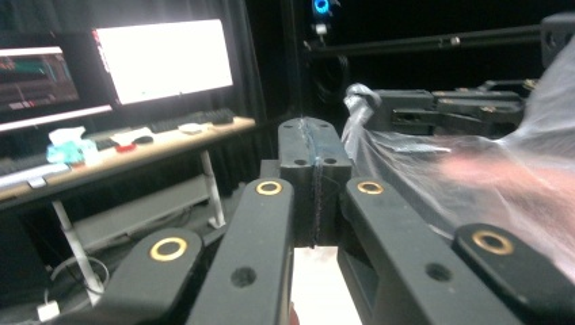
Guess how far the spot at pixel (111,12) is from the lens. About 1.596 m from the camera.
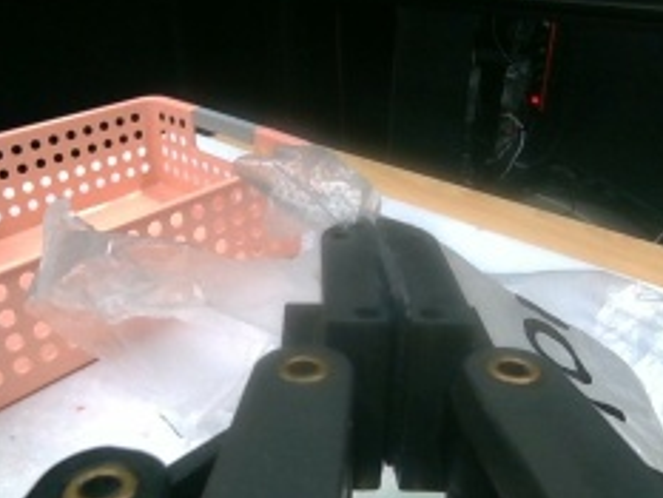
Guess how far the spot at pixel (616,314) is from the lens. About 0.378 m from the camera.
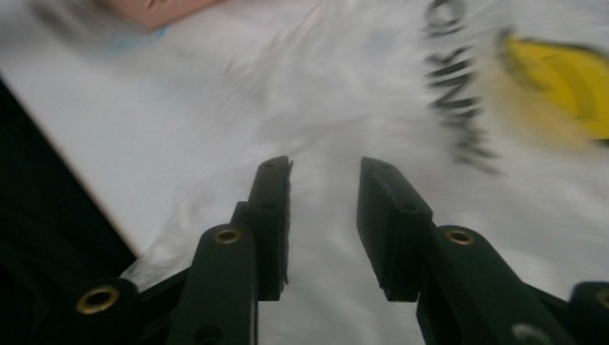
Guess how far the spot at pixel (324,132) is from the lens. About 0.203 m from the camera.
